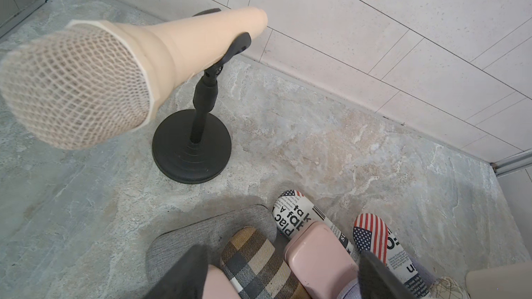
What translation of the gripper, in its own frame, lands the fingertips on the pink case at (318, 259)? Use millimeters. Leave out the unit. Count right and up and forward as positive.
(43, -196, 130)
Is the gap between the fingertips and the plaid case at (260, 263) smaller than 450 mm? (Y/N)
Y
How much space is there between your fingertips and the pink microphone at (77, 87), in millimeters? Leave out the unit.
98
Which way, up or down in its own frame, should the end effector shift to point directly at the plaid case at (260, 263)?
down
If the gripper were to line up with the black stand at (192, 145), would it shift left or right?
left
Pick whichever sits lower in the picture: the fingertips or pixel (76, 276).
pixel (76, 276)
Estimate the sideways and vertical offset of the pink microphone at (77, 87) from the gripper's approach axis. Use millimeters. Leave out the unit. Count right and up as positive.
(-76, 59)
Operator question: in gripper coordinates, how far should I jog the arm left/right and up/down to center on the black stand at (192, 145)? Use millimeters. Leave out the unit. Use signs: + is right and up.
(-135, -100)
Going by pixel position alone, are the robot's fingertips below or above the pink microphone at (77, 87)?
below
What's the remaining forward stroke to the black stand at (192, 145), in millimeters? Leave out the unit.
228
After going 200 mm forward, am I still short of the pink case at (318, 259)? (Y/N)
N
